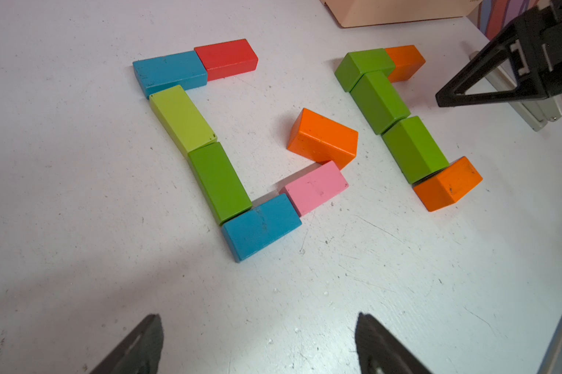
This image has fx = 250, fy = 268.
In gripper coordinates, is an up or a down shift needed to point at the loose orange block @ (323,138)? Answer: Up
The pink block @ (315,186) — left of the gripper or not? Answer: No
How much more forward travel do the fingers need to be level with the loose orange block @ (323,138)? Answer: Around 158 millimeters
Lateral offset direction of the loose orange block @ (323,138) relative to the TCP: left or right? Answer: Right
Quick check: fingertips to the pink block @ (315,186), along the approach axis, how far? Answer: Around 135 millimeters
